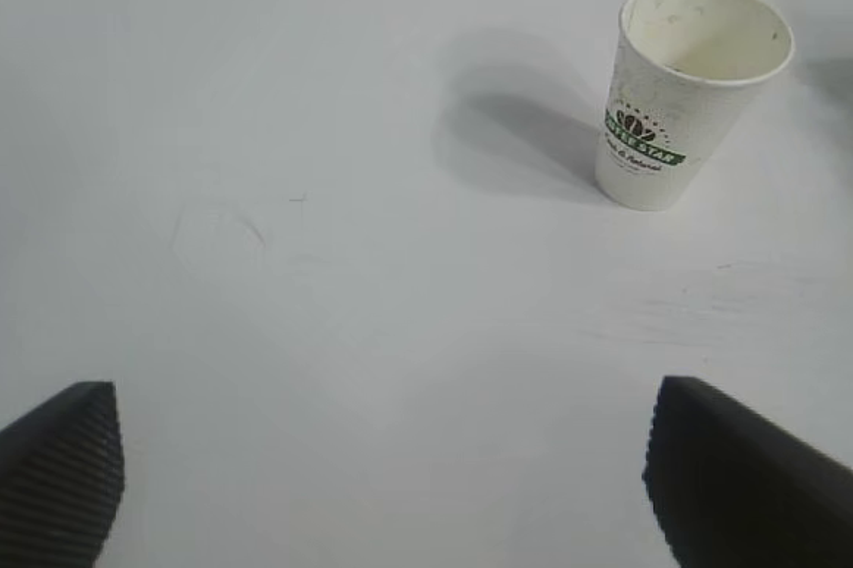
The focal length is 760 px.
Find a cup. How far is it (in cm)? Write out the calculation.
Location: (701, 44)
Edge pixels: (618, 43), (727, 131)
Span in the image = sqrt((727 - 618)**2 + (131 - 43)**2) = 140 px
Actual span ~ 7.8 cm
Distance from the camera = focal length * actual span / span in the image = 760 * 7.8 / 140 = 42.3 cm
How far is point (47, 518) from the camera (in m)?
0.10
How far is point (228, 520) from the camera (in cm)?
36.4
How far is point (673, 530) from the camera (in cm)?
11.7
